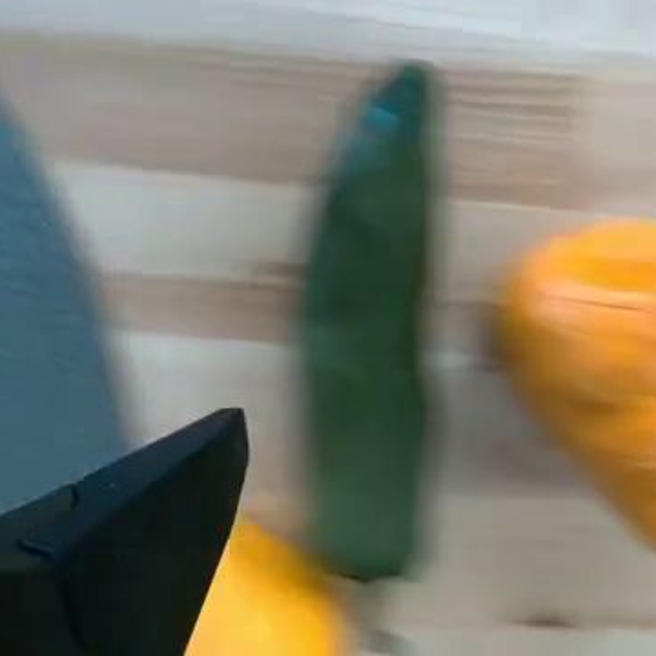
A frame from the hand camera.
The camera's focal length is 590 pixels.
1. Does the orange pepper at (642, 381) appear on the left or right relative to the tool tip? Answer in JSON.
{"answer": "right"}
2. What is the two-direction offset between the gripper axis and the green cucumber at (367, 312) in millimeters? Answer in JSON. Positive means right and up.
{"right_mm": -22, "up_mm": 10}
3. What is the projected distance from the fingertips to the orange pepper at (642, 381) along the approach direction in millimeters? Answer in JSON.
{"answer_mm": 21}
